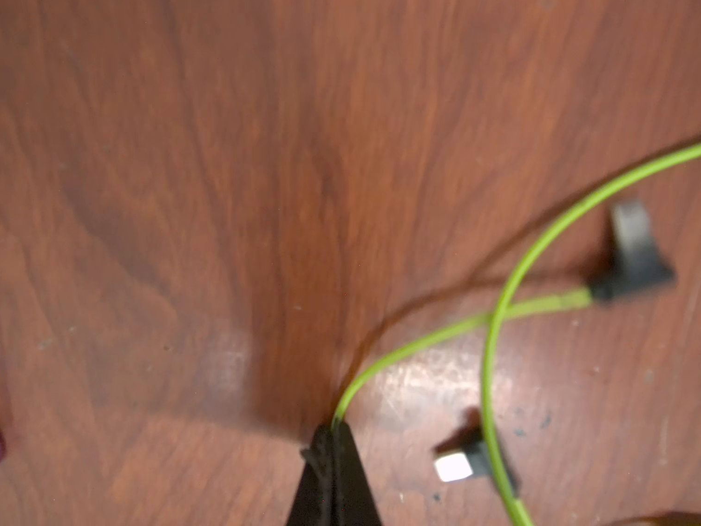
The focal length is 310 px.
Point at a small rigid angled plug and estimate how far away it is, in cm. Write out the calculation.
Pixel: (639, 271)
Opposite edges: (611, 215), (635, 292)
Size in pixels = √((635 − 611)² + (292 − 215)²) = 81 px
Actual size ≈ 2.0 cm
Distance from the camera = focal length × actual size / size in pixels = 310 × 2.0 / 81 = 7.7 cm
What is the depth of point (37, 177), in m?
0.076
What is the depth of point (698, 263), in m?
0.081
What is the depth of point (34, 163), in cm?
7.5
